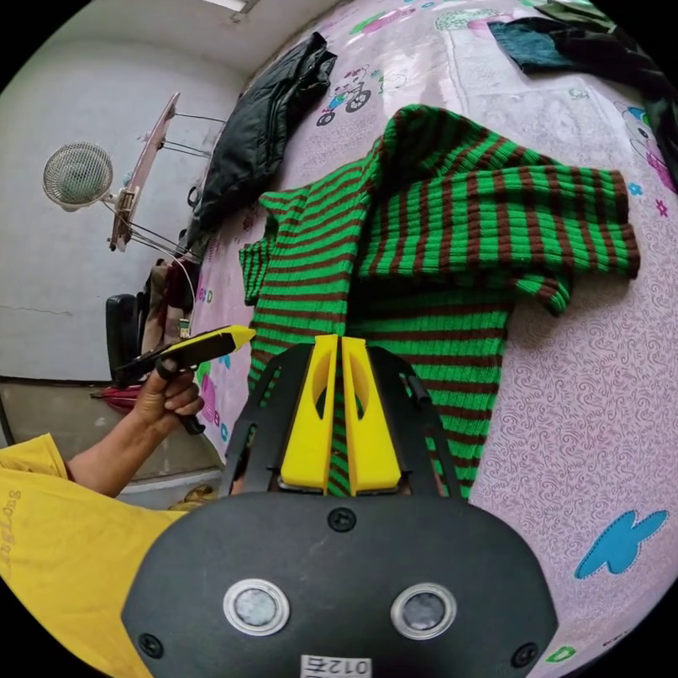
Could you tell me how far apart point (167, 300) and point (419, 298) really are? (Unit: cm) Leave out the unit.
95.1
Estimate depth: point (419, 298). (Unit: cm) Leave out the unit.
17.7
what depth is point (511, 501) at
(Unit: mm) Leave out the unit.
123
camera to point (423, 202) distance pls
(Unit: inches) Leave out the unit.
6.2
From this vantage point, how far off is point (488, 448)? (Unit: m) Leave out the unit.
0.141
